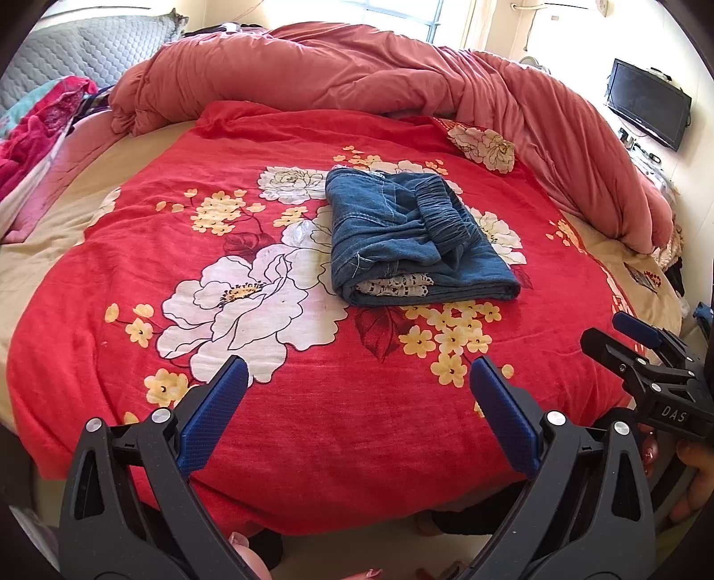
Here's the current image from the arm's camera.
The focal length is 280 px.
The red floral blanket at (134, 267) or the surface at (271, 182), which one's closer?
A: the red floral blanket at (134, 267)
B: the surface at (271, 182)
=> A
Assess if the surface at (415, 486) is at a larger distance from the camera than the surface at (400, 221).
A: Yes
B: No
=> B
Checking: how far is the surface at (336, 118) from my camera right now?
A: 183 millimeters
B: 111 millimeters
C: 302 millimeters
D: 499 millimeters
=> D
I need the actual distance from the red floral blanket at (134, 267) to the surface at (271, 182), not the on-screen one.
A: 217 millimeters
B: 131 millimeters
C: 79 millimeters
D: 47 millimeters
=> A
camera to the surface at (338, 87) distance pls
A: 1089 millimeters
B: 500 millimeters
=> B
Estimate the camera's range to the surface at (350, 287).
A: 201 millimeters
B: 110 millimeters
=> A
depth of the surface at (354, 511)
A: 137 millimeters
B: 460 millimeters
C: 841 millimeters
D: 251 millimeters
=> A
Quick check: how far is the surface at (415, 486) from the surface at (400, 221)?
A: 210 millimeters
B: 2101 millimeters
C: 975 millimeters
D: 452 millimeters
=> A
